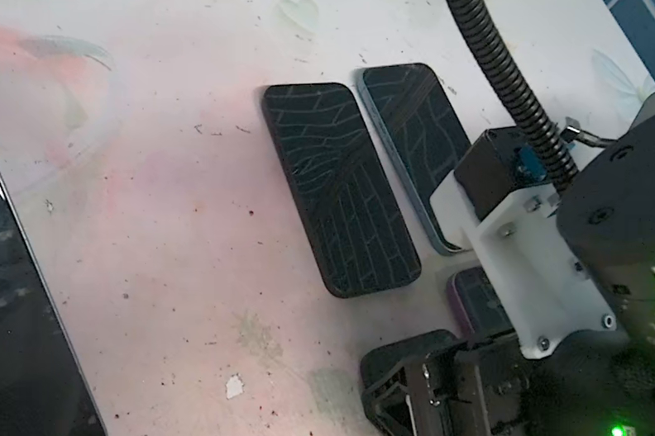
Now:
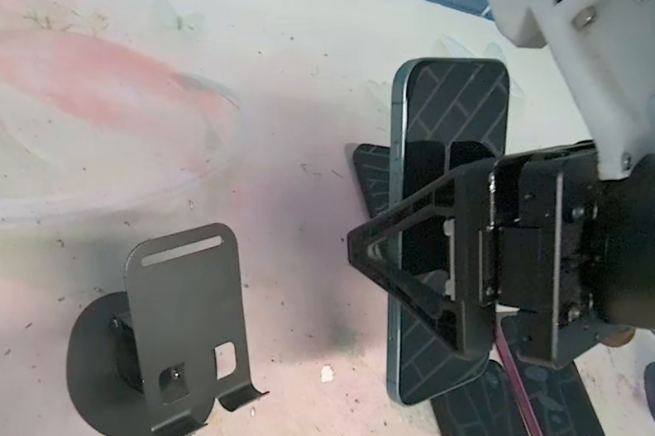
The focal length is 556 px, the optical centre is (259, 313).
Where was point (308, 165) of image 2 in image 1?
[205, 125]
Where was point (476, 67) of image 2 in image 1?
moved
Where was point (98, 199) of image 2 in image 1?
out of view
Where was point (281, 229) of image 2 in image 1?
[171, 214]
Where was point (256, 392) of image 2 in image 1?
out of view
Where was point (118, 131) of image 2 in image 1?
out of view
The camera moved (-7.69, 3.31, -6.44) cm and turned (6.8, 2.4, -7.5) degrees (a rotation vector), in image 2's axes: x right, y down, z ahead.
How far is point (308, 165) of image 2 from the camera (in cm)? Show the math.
Same point in image 1: (205, 125)
Lens distortion: small, but non-square pixels can throw off triangulation
Depth by eye: about 43.6 cm
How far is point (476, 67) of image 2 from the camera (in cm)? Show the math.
Same point in image 1: it moved, so can't triangulate
Depth by eye: about 24.9 cm
